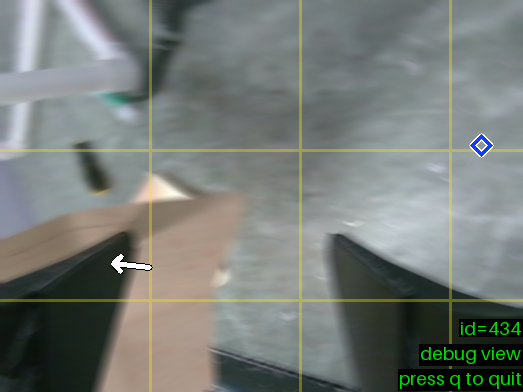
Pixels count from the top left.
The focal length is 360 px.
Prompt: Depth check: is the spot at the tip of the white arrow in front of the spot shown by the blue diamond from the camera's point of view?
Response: Yep.

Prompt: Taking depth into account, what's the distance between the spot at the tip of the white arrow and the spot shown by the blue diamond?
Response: 22.0 centimeters.

